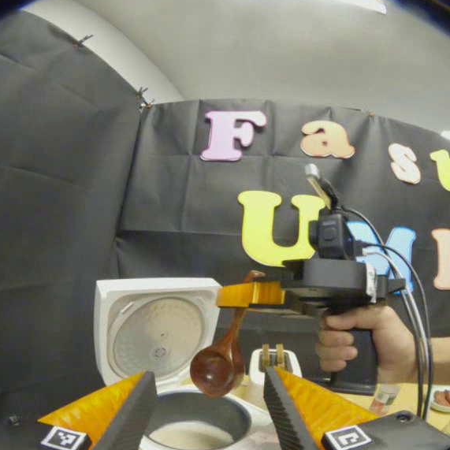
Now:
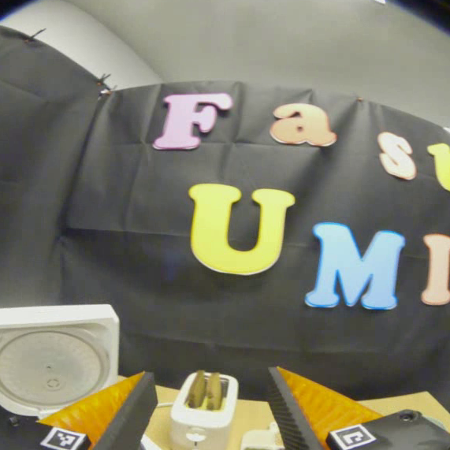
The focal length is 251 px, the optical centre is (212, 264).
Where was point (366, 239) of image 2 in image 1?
[384, 234]
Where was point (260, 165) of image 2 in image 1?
[294, 175]
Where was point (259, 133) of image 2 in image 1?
[291, 147]
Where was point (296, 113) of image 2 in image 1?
[320, 129]
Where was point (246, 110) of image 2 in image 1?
[278, 126]
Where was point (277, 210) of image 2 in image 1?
[312, 213]
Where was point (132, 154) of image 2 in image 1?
[181, 163]
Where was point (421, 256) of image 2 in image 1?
[430, 248]
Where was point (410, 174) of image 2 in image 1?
[416, 179]
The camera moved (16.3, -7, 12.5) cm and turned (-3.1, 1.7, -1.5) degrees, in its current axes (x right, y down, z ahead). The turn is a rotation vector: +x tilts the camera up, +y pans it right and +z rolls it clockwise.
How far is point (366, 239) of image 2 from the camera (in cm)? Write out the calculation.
Match in image 1: (384, 234)
Lens distortion: too large to triangulate
Depth by eye ≈ 77.8 cm
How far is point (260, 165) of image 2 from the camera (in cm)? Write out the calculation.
Match in image 1: (294, 175)
Lens distortion: too large to triangulate
Depth by eye ≈ 83.2 cm
